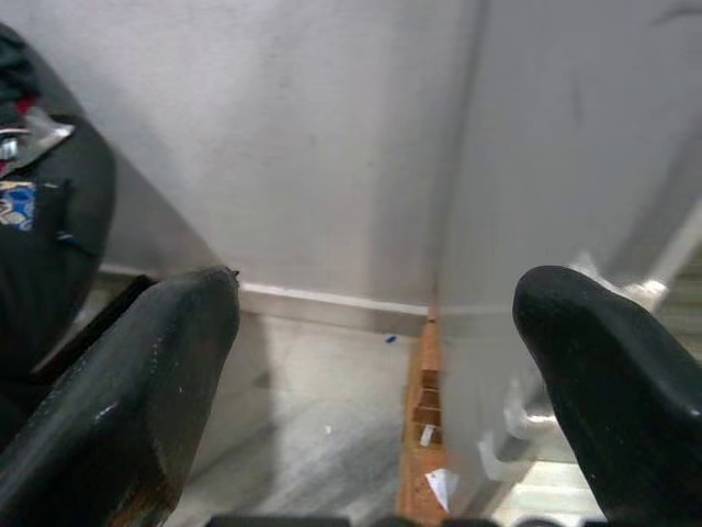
[request] Nearer to camera: the white wall @ (328, 144), or the surface at (327, 387)?
[reply] Going with the white wall @ (328, 144).
[request] What's the 3D distance the surface at (579, 428) to the white wall @ (328, 144)?
[reply] About 65.2 cm, straight-line.
[request] How far do you reckon the surface at (404, 366) is from the surface at (161, 112)?
[reply] Looks like 64.1 cm.
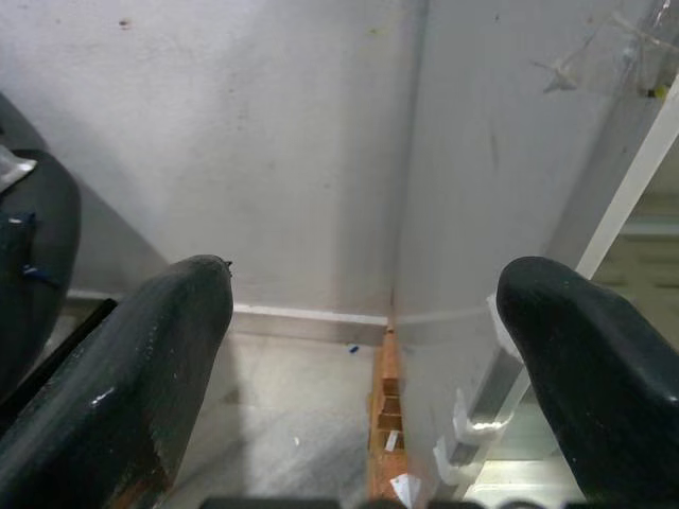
[request] Nearer to camera: the wall @ (244, 147), or the surface at (183, 451)?
[reply] Going with the surface at (183, 451).
[request] What's the 3D distance the wall @ (244, 147) to the surface at (183, 451)?
[reply] About 66.1 cm, straight-line.
[request] How far do you reckon the surface at (351, 298) is from the surface at (166, 100)?
[reply] Looks like 50.2 cm.
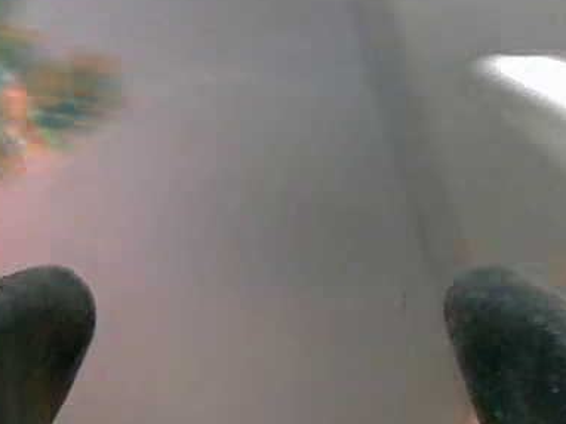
[request] Nearer to camera: the surface at (554, 378), or the surface at (79, 291)?
[reply] Going with the surface at (554, 378).
[request] What's the 3D distance the surface at (553, 387) to the surface at (491, 396)?
[reply] About 1.8 cm, straight-line.
[request] How far do you reckon the surface at (79, 291) is from the surface at (58, 304)?
[reply] Looks like 1.2 cm.
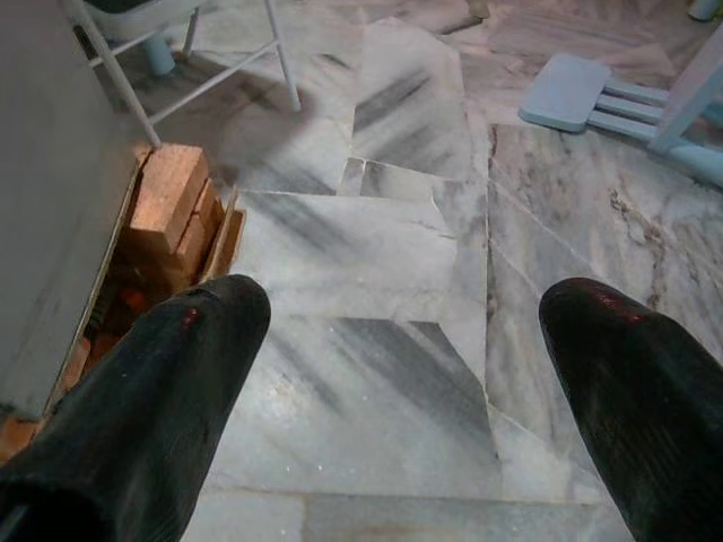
[request] Nearer to camera: the surface at (529, 127), or the bricks @ (171, 208)?
[reply] Going with the bricks @ (171, 208).
[request] What's the 3D distance the bricks @ (171, 208) to the surface at (164, 383)?
[reply] About 77.0 cm, straight-line.
[request] How far do you reckon the surface at (601, 147) is from the surface at (529, 127)?
[reply] Looks like 19.3 cm.
